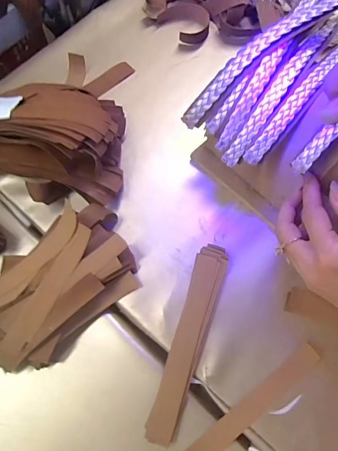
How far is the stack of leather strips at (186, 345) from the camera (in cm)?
32.5
